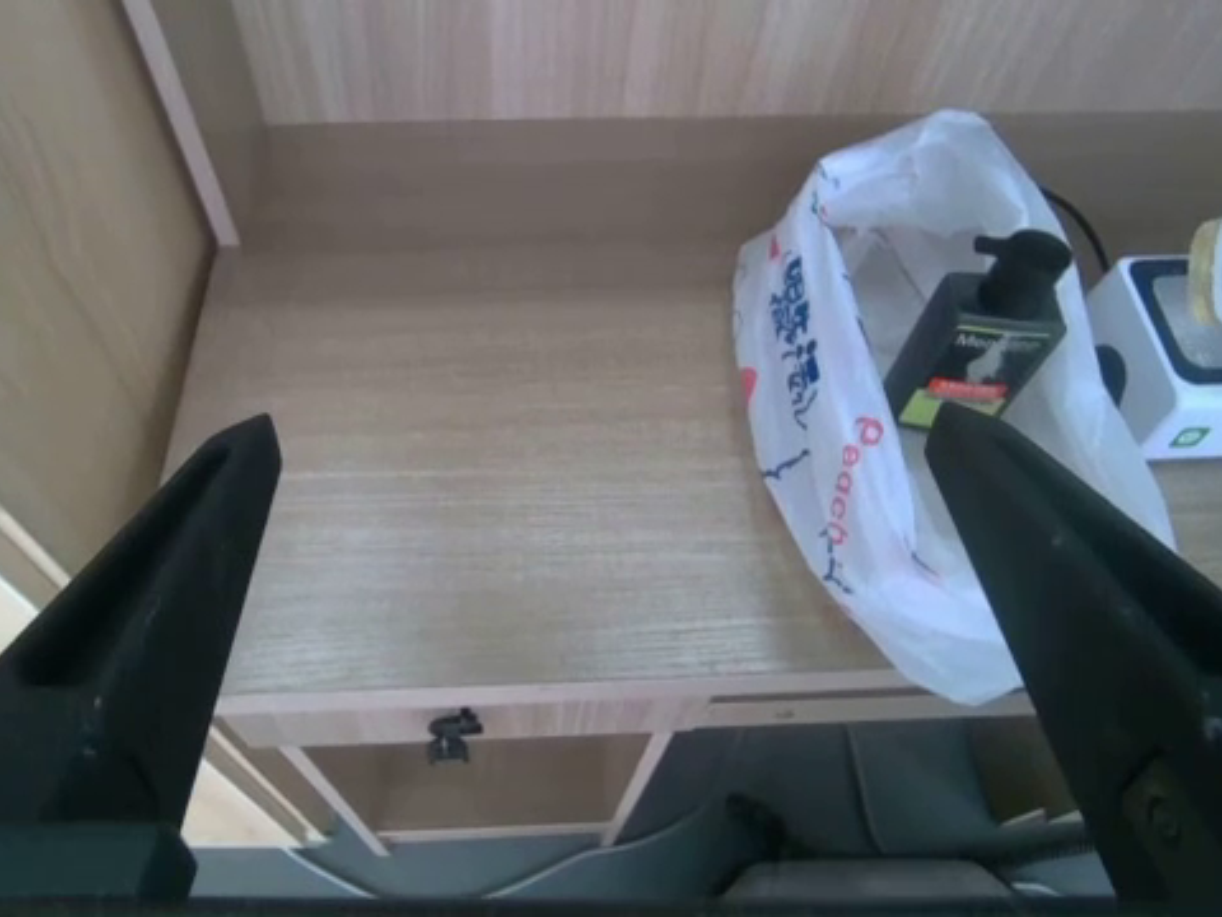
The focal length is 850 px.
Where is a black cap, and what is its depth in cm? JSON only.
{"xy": [1034, 255], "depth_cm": 41.4}
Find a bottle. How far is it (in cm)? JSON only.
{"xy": [989, 329], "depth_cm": 44.2}
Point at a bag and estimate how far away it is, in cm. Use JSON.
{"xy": [925, 189], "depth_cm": 55.1}
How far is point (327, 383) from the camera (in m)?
0.532
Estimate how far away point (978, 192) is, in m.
0.523
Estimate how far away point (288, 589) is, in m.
0.453
